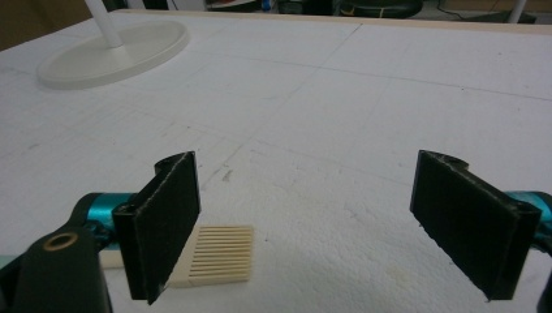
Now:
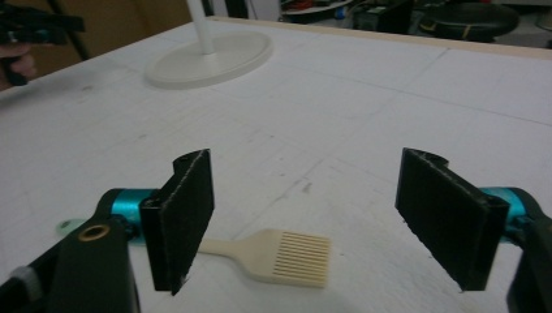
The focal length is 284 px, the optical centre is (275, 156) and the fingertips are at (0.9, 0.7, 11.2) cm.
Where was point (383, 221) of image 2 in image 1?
[307, 197]
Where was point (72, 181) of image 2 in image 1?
out of view
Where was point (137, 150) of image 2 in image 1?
[27, 162]
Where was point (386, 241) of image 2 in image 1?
[310, 218]
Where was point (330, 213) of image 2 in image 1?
[252, 198]
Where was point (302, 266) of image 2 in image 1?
[222, 261]
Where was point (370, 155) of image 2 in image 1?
[291, 133]
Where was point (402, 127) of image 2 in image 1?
[322, 101]
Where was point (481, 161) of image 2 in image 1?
[395, 125]
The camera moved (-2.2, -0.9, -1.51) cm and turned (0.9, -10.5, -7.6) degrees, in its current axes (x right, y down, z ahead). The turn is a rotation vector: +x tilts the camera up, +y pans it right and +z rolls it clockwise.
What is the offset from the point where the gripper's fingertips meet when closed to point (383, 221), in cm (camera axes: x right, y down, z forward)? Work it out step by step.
Match in image 1: (307, 197)
Lens distortion: small
Corrected for the turn = (307, 197) rotated by (-0.9, 10.5, 7.6) degrees = (355, 211)
Shift in x = 355 - 383 = -28 px
Pixels from centre = 355 - 275 = 80 px
Depth = (focal length * move right - pixels from centre * move ahead) / shift = (284 * (-2.2) - 80 * (-1.51)) / (-28) = (-624.8 - (-120.8)) / (-28) = -504 / (-28) = 18.0 cm
Right of the camera = (x - centre x) * depth / focal length = (383 - 275) * 18.0 / 284 = 6.8 cm
Down from the camera = (y - centre y) * depth / focal length = (221 - 156) * 18.0 / 284 = 4.1 cm
Offset = (right, down, depth) - fingertips = (6.8, 4.1, 18.0) - (0.9, 0.7, 11.2) = (5.9, 3.4, 6.8) cm
If I closed now, would that point be between the fingertips? no
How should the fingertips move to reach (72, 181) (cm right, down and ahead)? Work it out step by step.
Match in image 1: out of view, so can't triangulate
Depth by eye ~ 26.0 cm
Right of the camera ~ -18.8 cm
Down from the camera ~ 2.4 cm
Offset = (right, down, depth) - fingertips = (-18.8, 2.4, 26.0) - (0.9, 0.7, 11.2) = (-19.7, 1.7, 14.8) cm
If I closed now, would that point be between the fingertips? no
